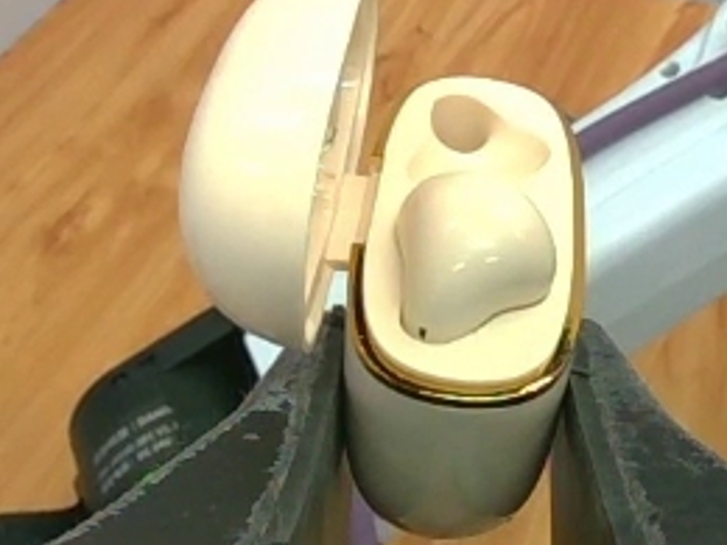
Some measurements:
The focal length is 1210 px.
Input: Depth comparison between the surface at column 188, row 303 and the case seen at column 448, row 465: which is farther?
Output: surface at column 188, row 303
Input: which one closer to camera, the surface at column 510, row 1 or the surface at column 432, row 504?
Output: surface at column 432, row 504
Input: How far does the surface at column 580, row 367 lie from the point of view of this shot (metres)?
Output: 0.117
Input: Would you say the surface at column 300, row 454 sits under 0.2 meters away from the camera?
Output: yes
